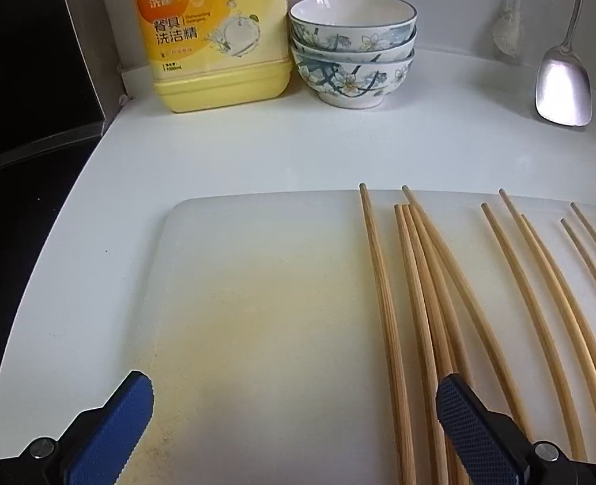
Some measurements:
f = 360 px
**Question:** Which is the more faraway one, point 142,303 or point 219,395?
**Answer:** point 142,303

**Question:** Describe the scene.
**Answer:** A robot gripper with two blue-padded fingers hovers over a pale cutting board on a white countertop. Several wooden chopsticks are laid out on the right side of the board. Behind it are a yellow bottle of detergent, a stack of floral bowls and a metal utensil.

**Question:** What's the camera's distance to point 368,156 in millimeters? Digits only.
**Answer:** 269

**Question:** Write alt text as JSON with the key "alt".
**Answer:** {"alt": "Gripper above a cutting board with wooden chopsticks, with stacked bowls and a yellow detergent bottle behind"}

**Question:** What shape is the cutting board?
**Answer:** Rectangular with rounded corners

**Question:** Say the depth of the white cutting board at 272,328. Answer in millimeters. Digits only.
**Answer:** 162

**Question:** What distance is point 210,452 from the camera at in millimeters? Digits only.
**Answer:** 125

